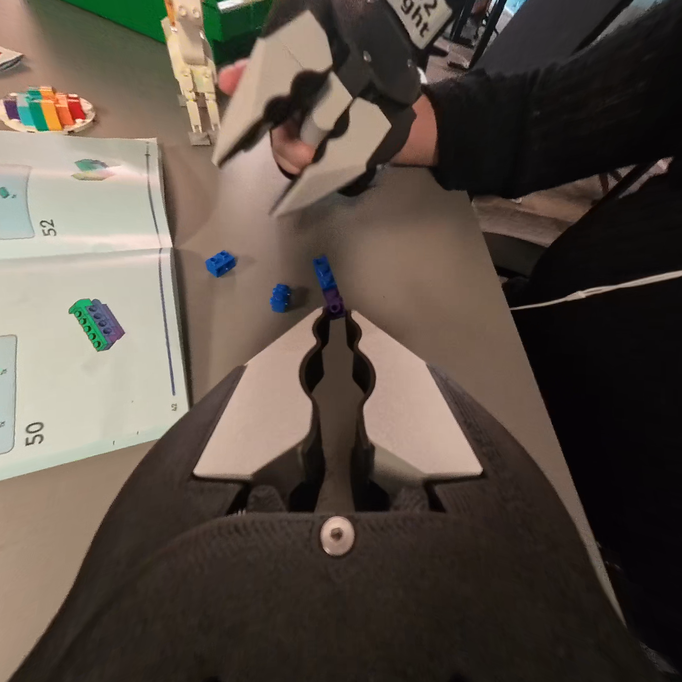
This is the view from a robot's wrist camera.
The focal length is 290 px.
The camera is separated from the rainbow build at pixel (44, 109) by 223 millimetres.
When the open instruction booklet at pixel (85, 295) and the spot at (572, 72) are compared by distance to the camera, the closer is the open instruction booklet at pixel (85, 295).
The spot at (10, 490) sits 119 millimetres from the camera.
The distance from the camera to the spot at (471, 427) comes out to 75 millimetres.
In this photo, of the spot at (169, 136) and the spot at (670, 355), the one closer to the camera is the spot at (670, 355).
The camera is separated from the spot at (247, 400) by 83 millimetres.
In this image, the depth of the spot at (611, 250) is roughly 220 millimetres.
